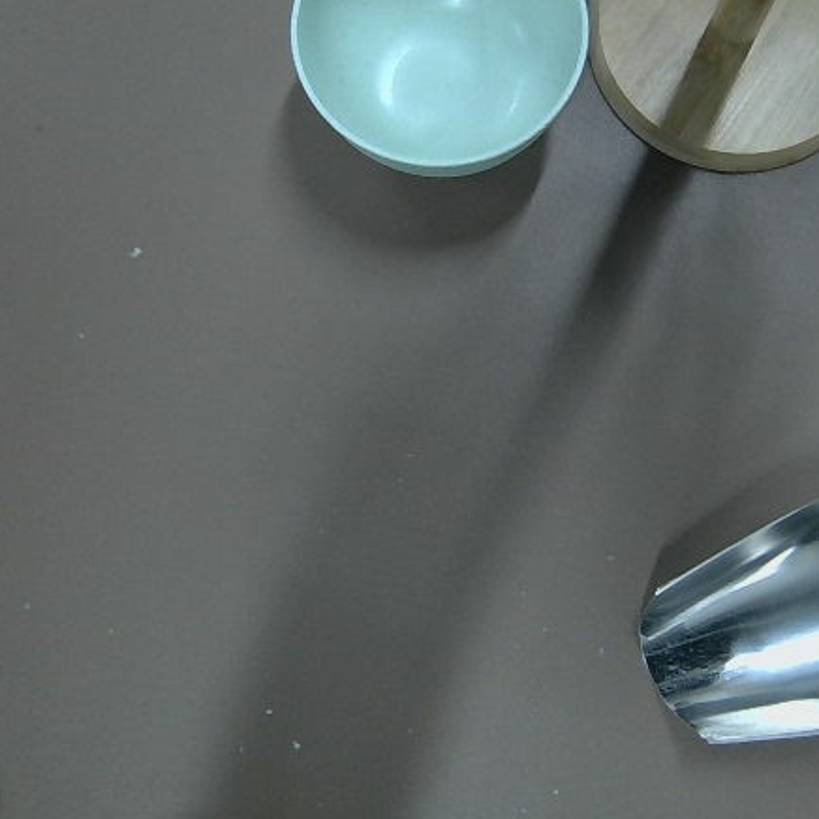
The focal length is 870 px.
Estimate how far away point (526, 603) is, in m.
0.402
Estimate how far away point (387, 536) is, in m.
0.408
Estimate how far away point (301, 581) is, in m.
0.404
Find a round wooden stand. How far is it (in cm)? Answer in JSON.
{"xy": [739, 29], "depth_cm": 42.6}
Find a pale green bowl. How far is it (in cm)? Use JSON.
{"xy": [438, 29], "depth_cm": 44.0}
